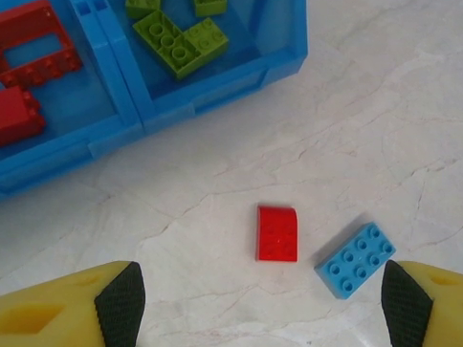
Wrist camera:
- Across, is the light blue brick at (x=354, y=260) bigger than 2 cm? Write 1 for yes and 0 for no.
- 1
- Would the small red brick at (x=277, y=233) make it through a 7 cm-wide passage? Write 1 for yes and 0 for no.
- 1
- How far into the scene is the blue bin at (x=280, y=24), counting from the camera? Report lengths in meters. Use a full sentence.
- Seen from the camera, the blue bin at (x=280, y=24) lies at a depth of 0.323 m.
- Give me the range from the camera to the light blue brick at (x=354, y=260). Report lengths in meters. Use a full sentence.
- Seen from the camera, the light blue brick at (x=354, y=260) lies at a depth of 0.308 m.
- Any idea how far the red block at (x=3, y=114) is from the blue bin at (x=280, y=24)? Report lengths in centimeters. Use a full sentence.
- The blue bin at (x=280, y=24) lies at a distance from the red block at (x=3, y=114) of about 23.2 cm.
